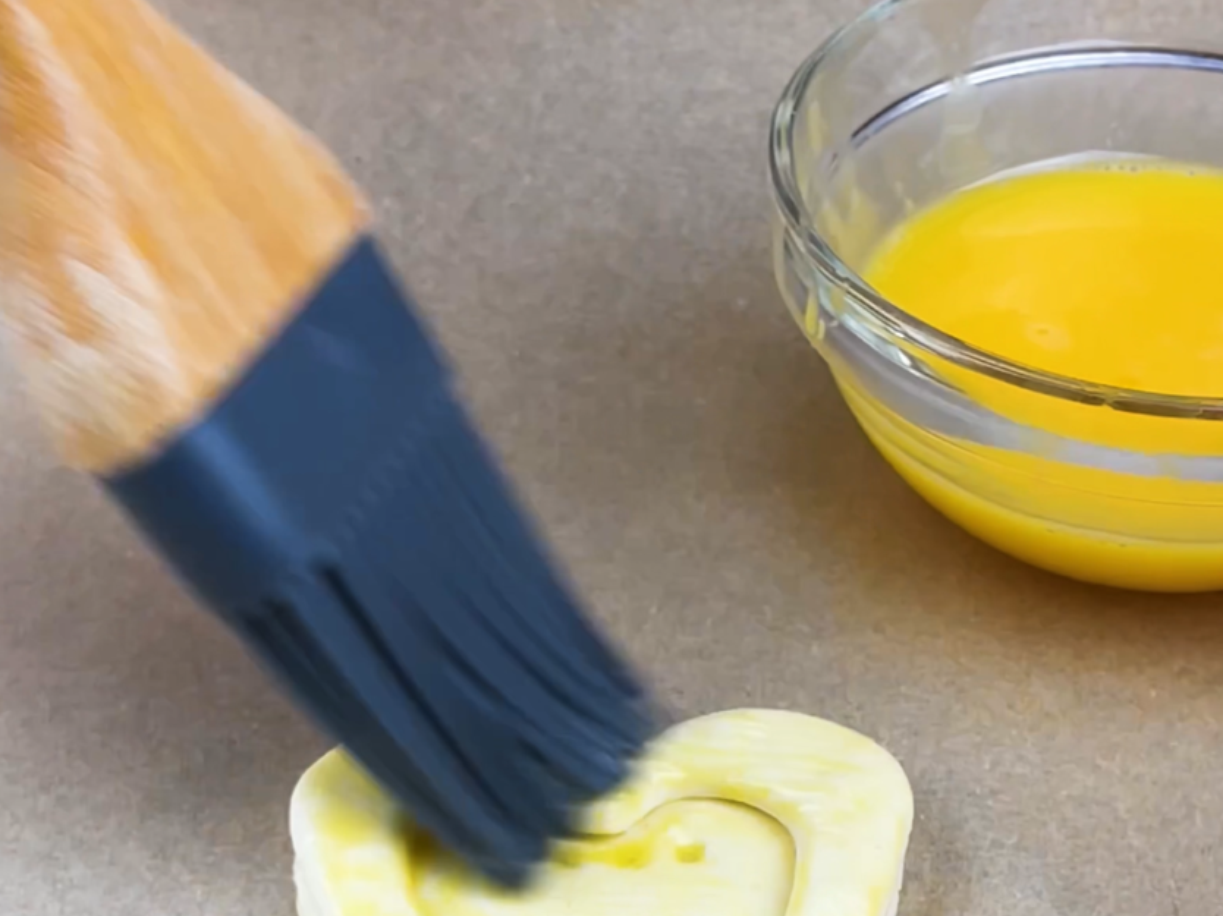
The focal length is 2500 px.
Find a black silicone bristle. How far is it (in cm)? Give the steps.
Pixel: (396, 579)
Opposite edges: (257, 362), (563, 831)
Apparent size = √((563 - 257)² + (831 - 362)²) = 560 px
True size ≈ 5.7 cm
Distance from the camera = focal length × true size / apparent size = 2500 × 5.7 / 560 = 25.4 cm
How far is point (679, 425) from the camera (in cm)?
33.9
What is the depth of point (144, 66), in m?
0.236
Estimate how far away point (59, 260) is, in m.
0.225
